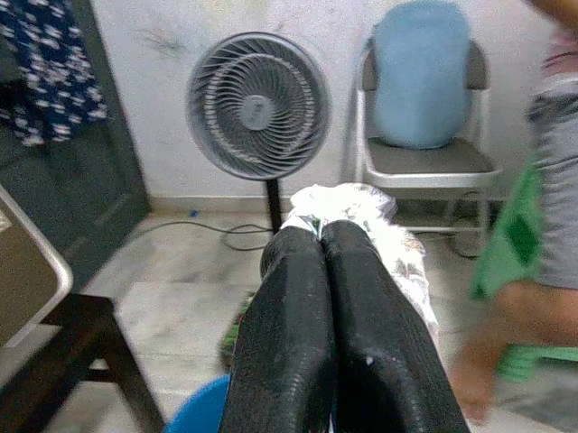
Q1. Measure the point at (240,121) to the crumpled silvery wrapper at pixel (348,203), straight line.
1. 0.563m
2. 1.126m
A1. 1

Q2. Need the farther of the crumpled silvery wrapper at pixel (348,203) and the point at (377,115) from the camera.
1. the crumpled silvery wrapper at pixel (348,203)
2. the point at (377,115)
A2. 2

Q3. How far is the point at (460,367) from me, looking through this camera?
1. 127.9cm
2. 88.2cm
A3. 2

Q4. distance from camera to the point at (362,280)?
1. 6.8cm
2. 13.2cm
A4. 1

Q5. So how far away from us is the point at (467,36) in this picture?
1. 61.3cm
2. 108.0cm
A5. 2

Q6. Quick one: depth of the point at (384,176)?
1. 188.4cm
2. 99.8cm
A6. 2

